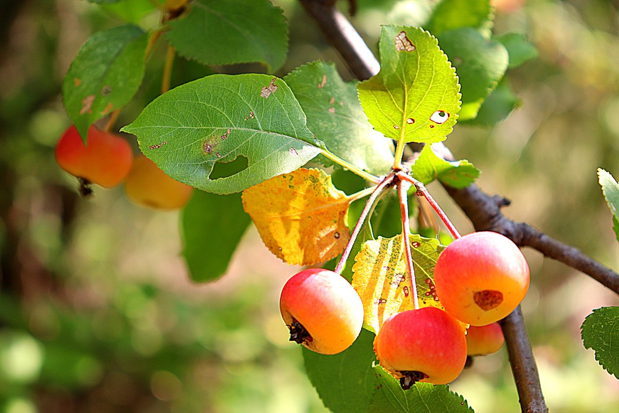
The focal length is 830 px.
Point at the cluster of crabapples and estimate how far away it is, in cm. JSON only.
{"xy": [424, 330], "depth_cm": 21.0}
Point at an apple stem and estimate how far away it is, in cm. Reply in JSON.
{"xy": [407, 238], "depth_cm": 23.4}
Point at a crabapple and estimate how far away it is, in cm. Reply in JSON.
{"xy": [481, 277], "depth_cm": 20.5}
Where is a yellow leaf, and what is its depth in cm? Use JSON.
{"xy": [394, 277], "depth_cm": 23.6}
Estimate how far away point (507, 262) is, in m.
0.207
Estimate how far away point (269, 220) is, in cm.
24.9
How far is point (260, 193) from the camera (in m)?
0.246
